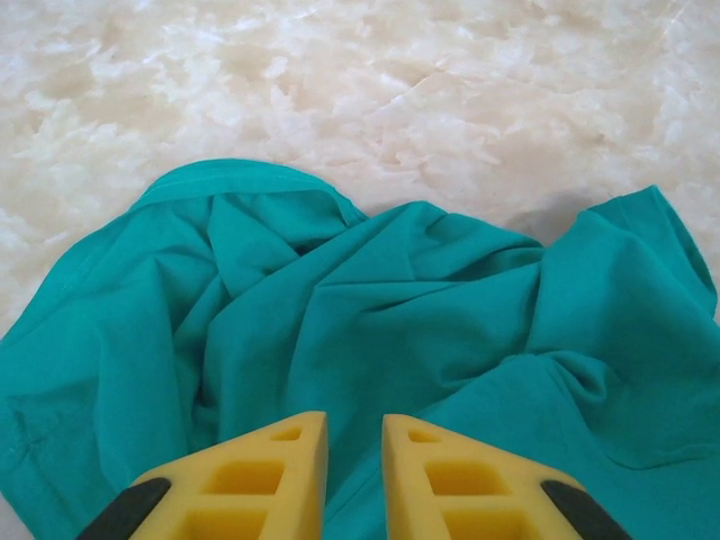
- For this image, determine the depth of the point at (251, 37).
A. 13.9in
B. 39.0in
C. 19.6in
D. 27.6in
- A
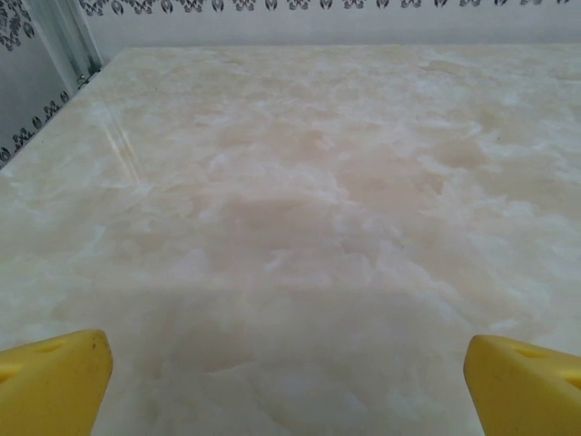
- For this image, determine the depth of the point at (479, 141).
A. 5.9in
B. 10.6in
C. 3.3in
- B
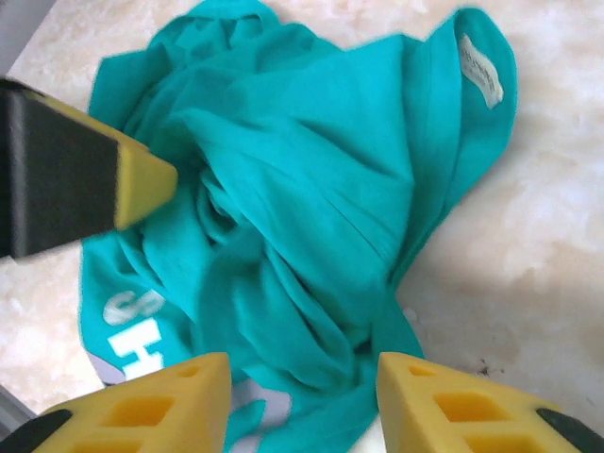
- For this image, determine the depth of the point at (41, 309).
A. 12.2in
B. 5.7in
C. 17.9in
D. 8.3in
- A
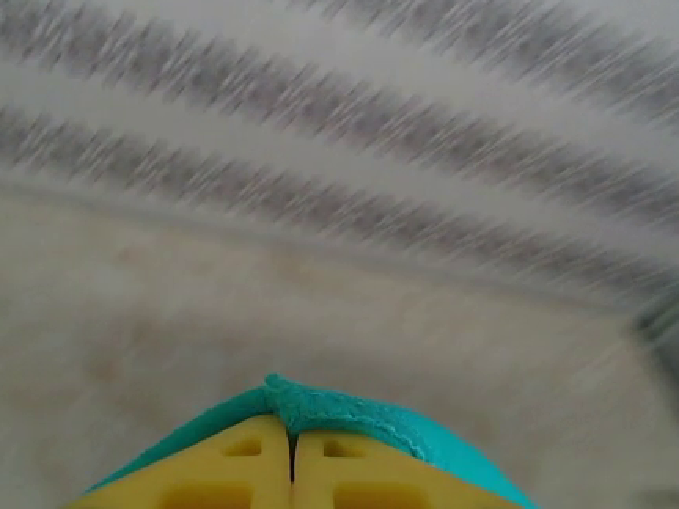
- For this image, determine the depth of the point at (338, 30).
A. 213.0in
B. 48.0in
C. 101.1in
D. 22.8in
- D
